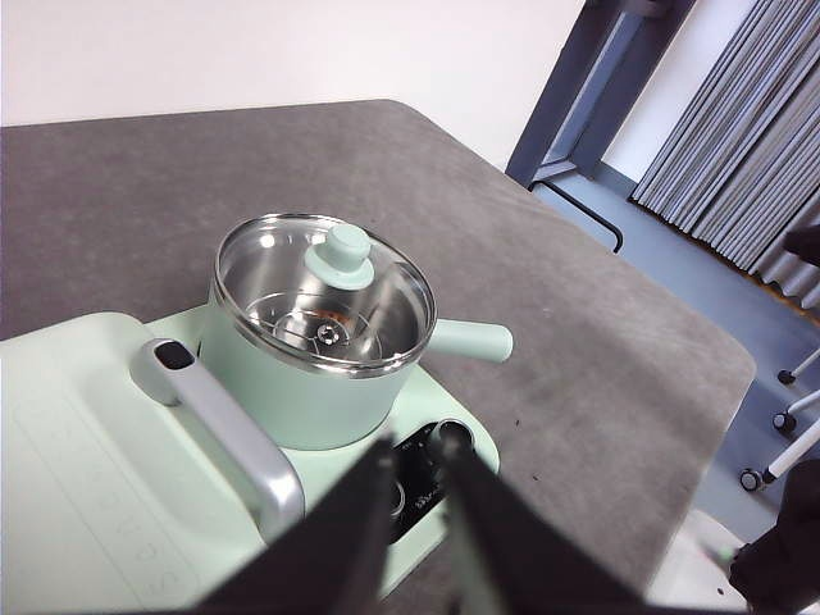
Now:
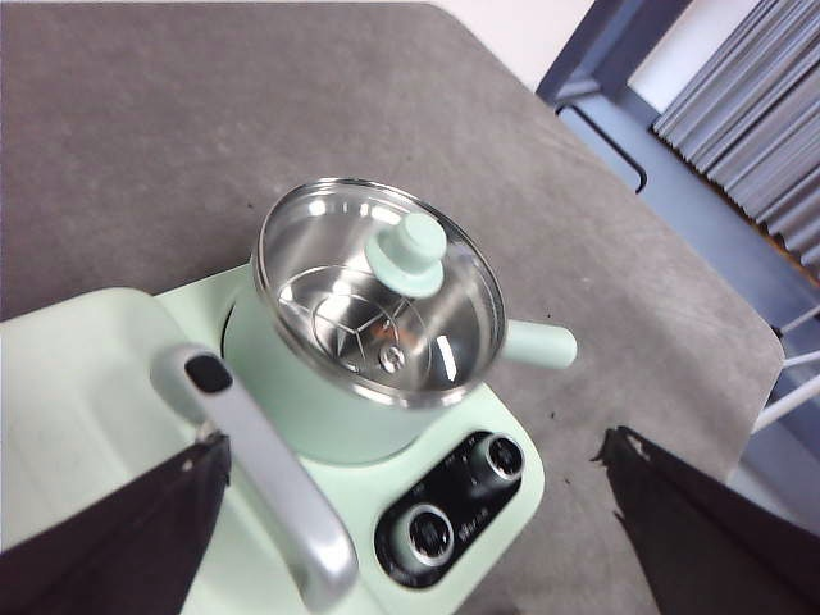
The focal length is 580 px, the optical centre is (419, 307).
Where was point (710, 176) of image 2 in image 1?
[695, 235]
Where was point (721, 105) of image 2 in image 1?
[693, 169]
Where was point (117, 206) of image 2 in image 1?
[112, 271]
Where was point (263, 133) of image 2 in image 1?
[240, 209]
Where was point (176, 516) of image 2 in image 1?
on the gripper
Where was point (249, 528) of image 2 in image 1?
[215, 484]
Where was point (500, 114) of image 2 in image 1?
[457, 181]
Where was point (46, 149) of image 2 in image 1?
[53, 231]
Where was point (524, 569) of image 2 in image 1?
hidden
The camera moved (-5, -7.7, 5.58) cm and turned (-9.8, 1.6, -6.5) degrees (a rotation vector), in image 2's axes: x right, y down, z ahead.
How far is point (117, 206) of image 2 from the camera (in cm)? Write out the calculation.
Match in image 1: (112, 271)
Lens distortion: small
With the camera's turn undone = (112, 271) rotated by (9.8, -1.6, 6.5) degrees = (93, 131)
Disparity in y = 131 - 206 = -75 px
Pixels from centre = 131 - 307 = -176 px
Depth = (focal length · move down - pixels from centre · move ahead) / disparity = (580 · (-7.7) - (-176) · 5.58) / (-75) = (-4466 - (-982.08)) / (-75) = -3483.92 / (-75) = 46.5 cm
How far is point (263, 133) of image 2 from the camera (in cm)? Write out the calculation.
Match in image 1: (240, 209)
Lens distortion: small
With the camera's turn undone = (240, 209) rotated by (9.8, -1.6, 6.5) degrees = (232, 79)
Disparity in y = 79 - 133 = -54 px
Pixels from centre = 79 - 307 = -228 px
Depth = (focal length · move down - pixels from centre · move ahead) / disparity = (580 · (-7.7) - (-228) · 5.58) / (-54) = (-4466 - (-1272.24)) / (-54) = -3193.76 / (-54) = 59.1 cm
